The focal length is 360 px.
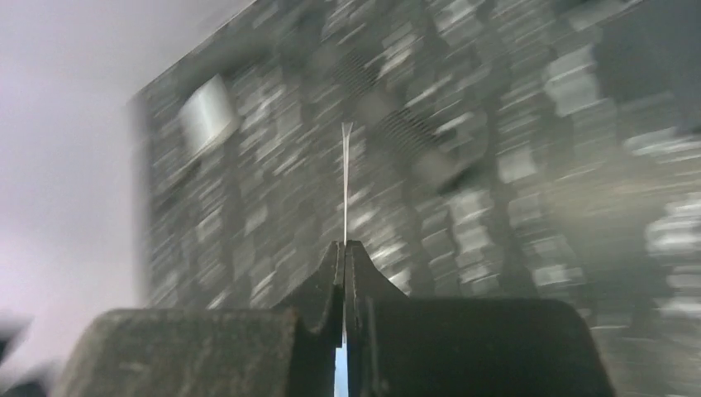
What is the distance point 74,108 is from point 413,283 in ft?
2.750

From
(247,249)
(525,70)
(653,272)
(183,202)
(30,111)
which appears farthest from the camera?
(30,111)

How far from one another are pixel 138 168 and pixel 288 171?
0.436m

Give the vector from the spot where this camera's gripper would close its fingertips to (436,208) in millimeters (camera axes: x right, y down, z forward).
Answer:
(90, -12, 219)

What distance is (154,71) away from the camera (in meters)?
0.730

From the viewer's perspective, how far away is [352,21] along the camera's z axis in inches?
17.50

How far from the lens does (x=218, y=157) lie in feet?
1.915

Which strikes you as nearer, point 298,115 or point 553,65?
point 553,65

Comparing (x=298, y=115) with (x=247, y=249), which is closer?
(x=298, y=115)

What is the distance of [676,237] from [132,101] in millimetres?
917

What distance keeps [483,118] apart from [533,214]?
0.103m

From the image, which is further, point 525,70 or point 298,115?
point 298,115

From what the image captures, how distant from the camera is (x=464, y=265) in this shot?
0.348m

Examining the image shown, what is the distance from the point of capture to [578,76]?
30.3 cm

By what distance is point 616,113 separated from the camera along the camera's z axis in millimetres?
287

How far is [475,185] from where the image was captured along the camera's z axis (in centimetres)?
34.7

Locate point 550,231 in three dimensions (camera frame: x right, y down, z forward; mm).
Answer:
(172, 26, 309)

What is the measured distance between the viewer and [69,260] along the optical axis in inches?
28.22

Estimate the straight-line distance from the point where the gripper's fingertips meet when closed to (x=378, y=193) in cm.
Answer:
26.3

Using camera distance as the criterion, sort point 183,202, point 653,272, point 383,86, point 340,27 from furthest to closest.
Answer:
1. point 183,202
2. point 340,27
3. point 383,86
4. point 653,272

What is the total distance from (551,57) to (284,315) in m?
0.364

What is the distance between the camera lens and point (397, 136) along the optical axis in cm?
39.9

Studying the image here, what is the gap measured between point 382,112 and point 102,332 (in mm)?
401

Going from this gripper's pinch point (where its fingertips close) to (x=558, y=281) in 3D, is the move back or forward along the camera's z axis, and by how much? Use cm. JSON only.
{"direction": "forward", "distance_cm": 15.3}

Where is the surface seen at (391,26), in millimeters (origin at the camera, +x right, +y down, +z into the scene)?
(47, -203, 413)

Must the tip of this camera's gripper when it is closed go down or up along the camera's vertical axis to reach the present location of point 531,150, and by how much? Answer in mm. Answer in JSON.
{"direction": "up", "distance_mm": 65}

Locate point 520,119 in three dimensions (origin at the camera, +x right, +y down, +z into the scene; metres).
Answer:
(0.156, -0.076, 0.328)
